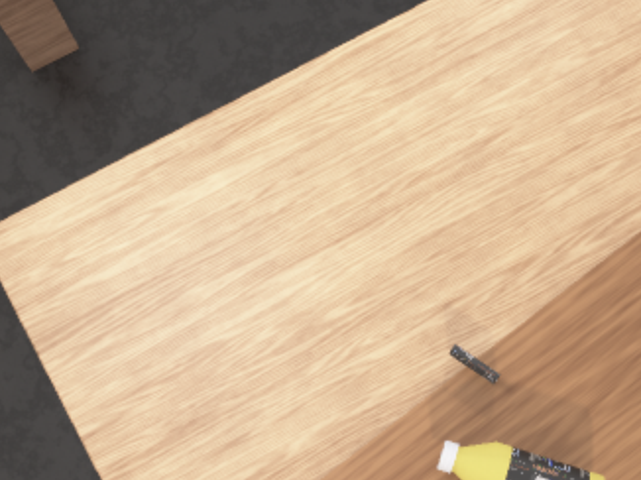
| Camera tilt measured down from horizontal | 73 deg |
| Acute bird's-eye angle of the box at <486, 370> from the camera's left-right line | 35 deg |
